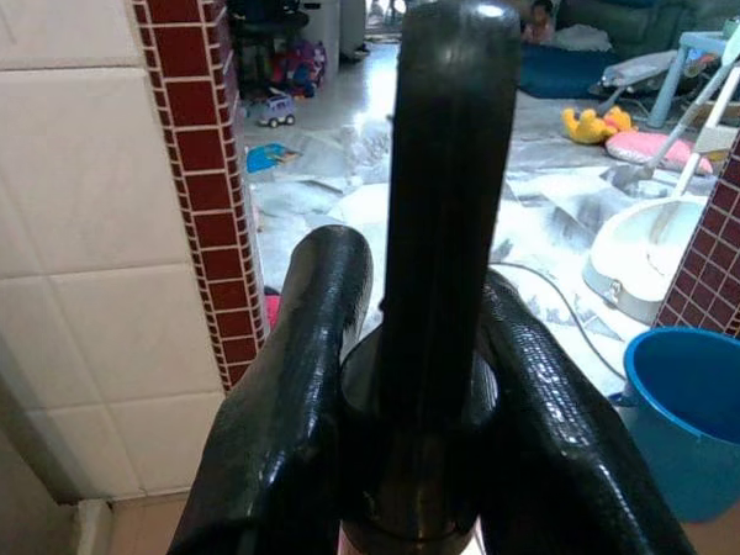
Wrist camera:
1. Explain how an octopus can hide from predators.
An octopus can change the color and texture of its skin to blend in with its surroundings.
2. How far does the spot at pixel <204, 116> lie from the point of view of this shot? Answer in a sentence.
Measured from the camera, the spot at pixel <204, 116> is 49.9 centimetres away.
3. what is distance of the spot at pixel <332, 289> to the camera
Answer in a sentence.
The distance from the camera to the spot at pixel <332, 289> is 8.0 centimetres.
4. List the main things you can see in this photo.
There are black gripper parts, a blue bucket, a white basin-like object, a yellow plush toy, a pink pillow, a small purple toy vehicle, a blue mat and tiled walls.
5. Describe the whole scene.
Shiny black gripper parts fill the middle of the view, in front of a doorway edged with dark red tiles. Beyond it is a living area with a pale, marbled floor, scattered toys, a pink pillow and a sofa. A blue bucket stands on the right, and a small child is partly visible in the background.
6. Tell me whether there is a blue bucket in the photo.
Yes, there is.
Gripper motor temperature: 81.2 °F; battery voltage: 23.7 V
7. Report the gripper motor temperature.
81.2 °F
